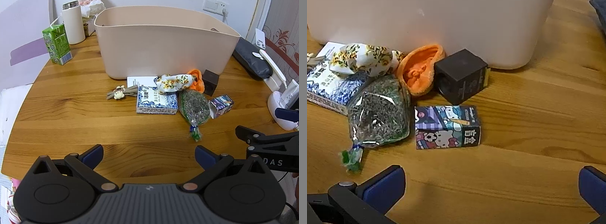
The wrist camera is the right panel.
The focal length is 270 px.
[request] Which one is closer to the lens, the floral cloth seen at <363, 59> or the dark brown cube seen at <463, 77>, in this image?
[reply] the floral cloth
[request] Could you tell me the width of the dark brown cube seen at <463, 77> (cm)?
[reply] approximately 5.0 cm
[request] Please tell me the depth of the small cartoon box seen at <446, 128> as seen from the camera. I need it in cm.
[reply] approximately 20.3 cm
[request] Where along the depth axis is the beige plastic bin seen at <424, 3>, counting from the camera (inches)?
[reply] approximately 8.8 in
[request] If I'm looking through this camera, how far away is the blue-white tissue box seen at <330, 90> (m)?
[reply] approximately 0.208 m
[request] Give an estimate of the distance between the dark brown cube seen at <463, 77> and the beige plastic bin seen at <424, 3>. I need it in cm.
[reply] approximately 7.6 cm
